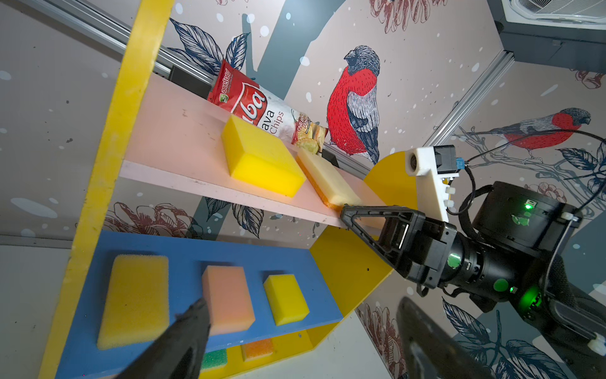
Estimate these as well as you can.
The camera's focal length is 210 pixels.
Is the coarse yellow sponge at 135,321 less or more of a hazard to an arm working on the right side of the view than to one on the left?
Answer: Less.
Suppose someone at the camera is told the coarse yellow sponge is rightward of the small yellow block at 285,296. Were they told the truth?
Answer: No.
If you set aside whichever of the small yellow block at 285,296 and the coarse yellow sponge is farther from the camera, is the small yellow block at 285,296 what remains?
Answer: No.
